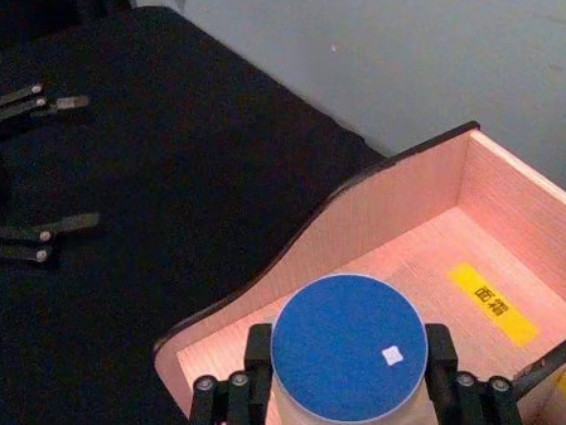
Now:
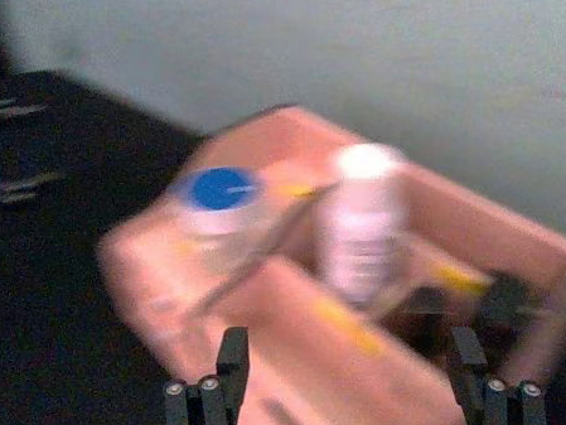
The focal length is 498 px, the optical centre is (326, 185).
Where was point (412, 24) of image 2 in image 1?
out of view
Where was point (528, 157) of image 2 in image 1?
out of view
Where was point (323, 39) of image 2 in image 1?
[554, 1]
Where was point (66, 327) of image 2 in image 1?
[115, 421]
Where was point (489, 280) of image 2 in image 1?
out of view
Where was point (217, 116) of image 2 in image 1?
[349, 93]
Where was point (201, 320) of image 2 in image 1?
out of view
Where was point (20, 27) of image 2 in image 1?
out of view
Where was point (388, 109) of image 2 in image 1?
out of view
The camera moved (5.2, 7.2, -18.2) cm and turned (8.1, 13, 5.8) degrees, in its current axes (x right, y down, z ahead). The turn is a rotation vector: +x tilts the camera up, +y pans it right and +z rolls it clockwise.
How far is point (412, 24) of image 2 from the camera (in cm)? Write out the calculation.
In image 1: out of view, so can't triangulate
Depth ≈ 40.8 cm
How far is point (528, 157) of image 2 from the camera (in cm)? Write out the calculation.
In image 1: out of view, so can't triangulate
Depth ≈ 40.1 cm
